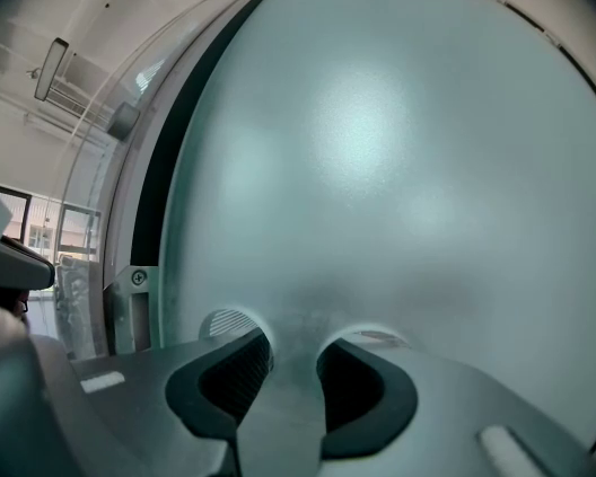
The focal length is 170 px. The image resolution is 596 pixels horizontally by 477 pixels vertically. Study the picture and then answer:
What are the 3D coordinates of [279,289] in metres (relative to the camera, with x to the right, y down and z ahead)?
(-0.012, 0.032, 0.104)

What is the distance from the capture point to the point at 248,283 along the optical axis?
10.6 centimetres

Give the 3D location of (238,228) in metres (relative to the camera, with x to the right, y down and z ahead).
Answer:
(-0.040, -0.007, 0.111)

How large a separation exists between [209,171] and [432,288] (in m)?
0.178

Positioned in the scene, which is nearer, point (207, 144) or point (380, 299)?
point (380, 299)

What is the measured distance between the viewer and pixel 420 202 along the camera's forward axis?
0.316 ft

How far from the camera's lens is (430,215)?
3.72 inches

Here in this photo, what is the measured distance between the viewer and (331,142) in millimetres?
109

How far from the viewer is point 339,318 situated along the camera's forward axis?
3.80 inches

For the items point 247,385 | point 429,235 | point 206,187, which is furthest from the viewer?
point 206,187

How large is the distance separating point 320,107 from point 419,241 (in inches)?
4.71

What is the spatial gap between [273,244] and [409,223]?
8.7 centimetres

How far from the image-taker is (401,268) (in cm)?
9.4

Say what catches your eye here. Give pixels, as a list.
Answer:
- dark vertical band (157, 222)
- screw (137, 277)

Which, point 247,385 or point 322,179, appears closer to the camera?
point 247,385

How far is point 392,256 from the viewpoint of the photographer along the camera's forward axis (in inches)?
3.78

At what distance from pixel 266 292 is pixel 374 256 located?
71mm

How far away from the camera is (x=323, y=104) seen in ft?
0.372
